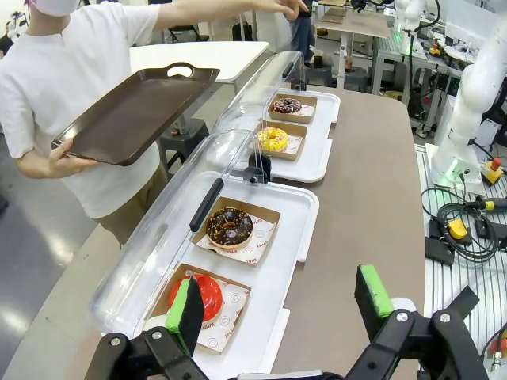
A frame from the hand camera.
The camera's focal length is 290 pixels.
Please report the distance between the lens and the brown cardboard box at [266, 214]. Reply in plain English.
Answer:
The brown cardboard box at [266, 214] sits about 59.3 centimeters away.
Exceeds 5.6 centimeters in width: the chocolate donut at [230, 226]? Write 1 for yes and 0 for no.
Answer:
1
